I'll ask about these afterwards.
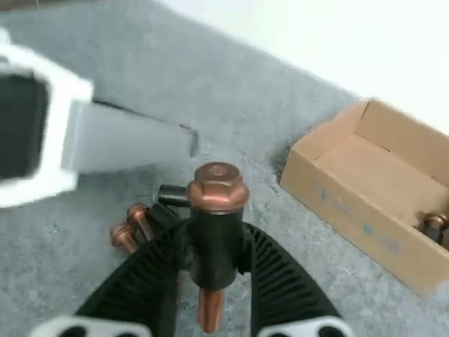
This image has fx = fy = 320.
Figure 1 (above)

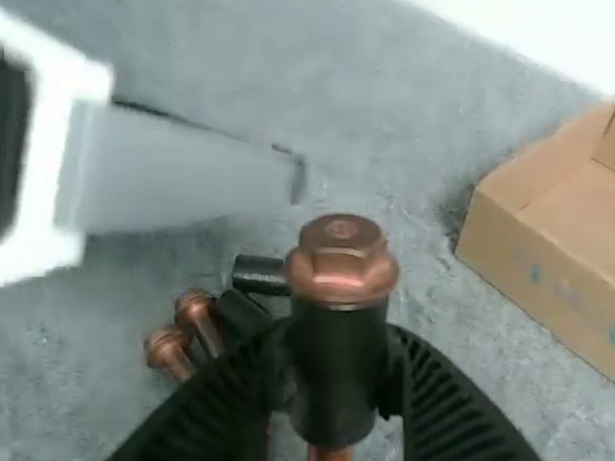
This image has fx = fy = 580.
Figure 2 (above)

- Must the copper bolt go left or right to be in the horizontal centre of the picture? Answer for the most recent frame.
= right
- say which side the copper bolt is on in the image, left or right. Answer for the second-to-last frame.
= left
